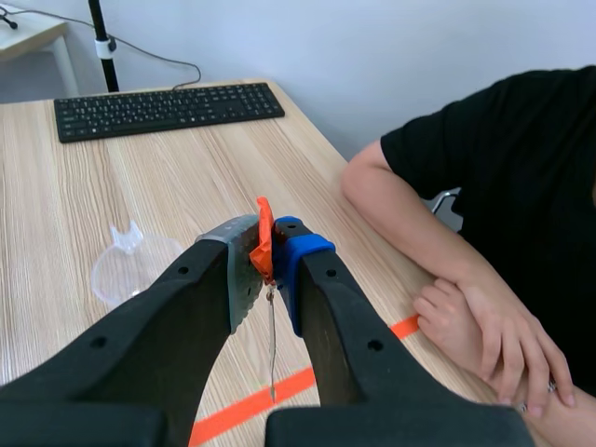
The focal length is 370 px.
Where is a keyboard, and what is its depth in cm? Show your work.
Pixel: (128, 114)
Edge pixels: (56, 121), (278, 102)
Size in pixels = √((278 - 56)² + (121 - 102)²) = 223 px
Physical size ≈ 41.2 cm
Depth = focal length × physical size / size in pixels = 370 × 41.2 / 223 = 68.4 cm
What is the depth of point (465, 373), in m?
0.45
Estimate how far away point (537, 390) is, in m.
0.39
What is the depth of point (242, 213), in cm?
56.9
